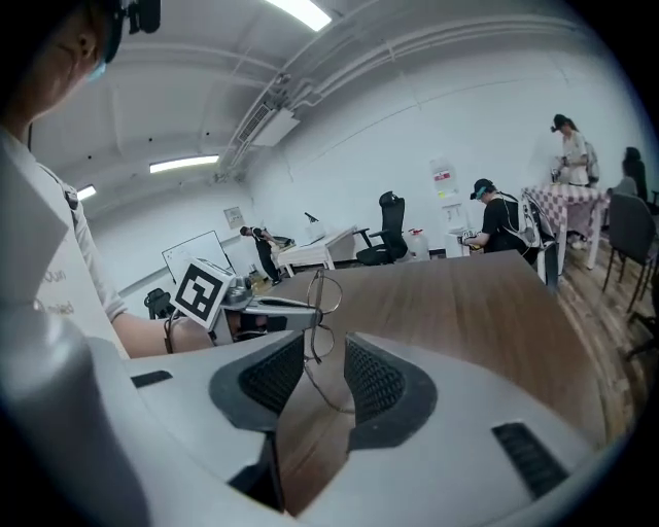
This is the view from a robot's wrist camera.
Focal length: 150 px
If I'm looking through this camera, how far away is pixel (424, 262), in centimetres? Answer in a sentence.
From the lens, pixel (424, 262) is about 57.4 centimetres away.
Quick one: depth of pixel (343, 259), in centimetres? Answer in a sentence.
In camera coordinates, pixel (343, 259) has a depth of 283.5 centimetres.
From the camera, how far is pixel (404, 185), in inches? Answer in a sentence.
Seen from the camera, pixel (404, 185) lies at a depth of 73.1 inches.
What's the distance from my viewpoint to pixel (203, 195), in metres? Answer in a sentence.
Pixel (203, 195) has a depth from the camera of 3.043 metres.
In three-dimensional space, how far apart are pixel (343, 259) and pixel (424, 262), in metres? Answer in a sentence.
The real-world distance between pixel (343, 259) and pixel (424, 262) is approximately 2.262 metres.
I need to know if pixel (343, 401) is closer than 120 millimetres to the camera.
no
